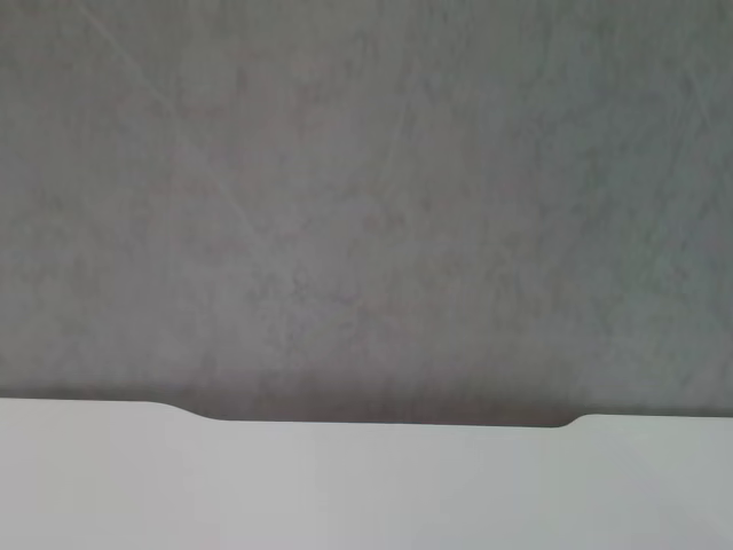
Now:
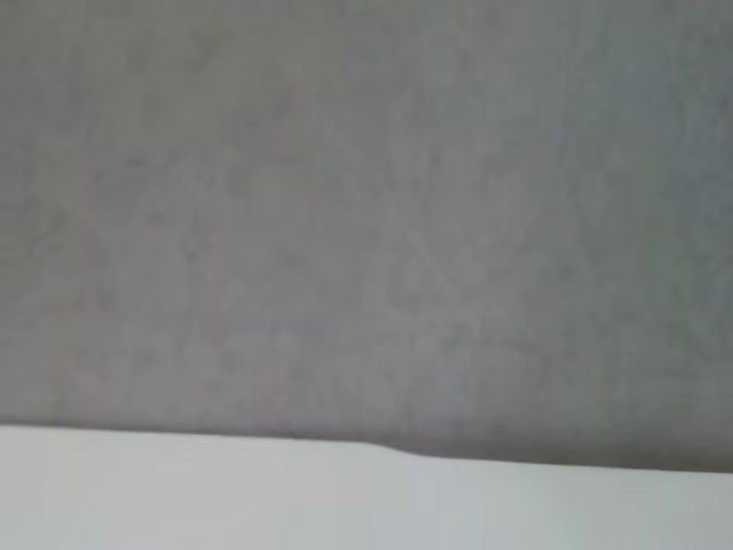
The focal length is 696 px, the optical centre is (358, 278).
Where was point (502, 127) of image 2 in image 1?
[316, 48]
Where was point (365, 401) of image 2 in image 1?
[154, 355]
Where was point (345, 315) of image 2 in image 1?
[124, 265]
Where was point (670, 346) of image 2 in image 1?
[494, 298]
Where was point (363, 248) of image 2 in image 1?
[143, 189]
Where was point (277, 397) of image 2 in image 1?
[46, 352]
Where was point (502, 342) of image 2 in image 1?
[312, 294]
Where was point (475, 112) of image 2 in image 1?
[282, 27]
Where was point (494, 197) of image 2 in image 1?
[305, 134]
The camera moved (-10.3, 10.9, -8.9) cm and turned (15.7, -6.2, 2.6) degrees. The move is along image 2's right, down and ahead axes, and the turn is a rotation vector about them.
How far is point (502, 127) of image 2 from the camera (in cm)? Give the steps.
In image 1: (316, 48)
Lens distortion: small
Without the rotation = (316, 48) rotated by (-15.7, 6.2, -2.6) degrees = (386, 247)
Parallax in y = 247 - 127 = 120 px
Pixels from centre = 247 - 278 = -31 px
Depth = (focal length * move down - pixels from centre * move ahead) / parallax = (696 * 10.9 - (-31) * (-8.9)) / 120 = (7586.4 - 275.9) / 120 = 7310.5 / 120 = 60.9 cm
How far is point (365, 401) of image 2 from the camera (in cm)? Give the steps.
In image 1: (154, 355)
Lens distortion: small
Without the rotation = (154, 355) rotated by (-15.7, 6.2, -2.6) degrees = (231, 563)
Parallax in y = 563 - 401 = 162 px
Pixels from centre = 563 - 278 = 285 px
Depth = (focal length * move down - pixels from centre * move ahead) / parallax = (696 * 10.9 - 285 * (-8.9)) / 162 = (7586.4 - (-2536.5)) / 162 = 10122.9 / 162 = 62.5 cm
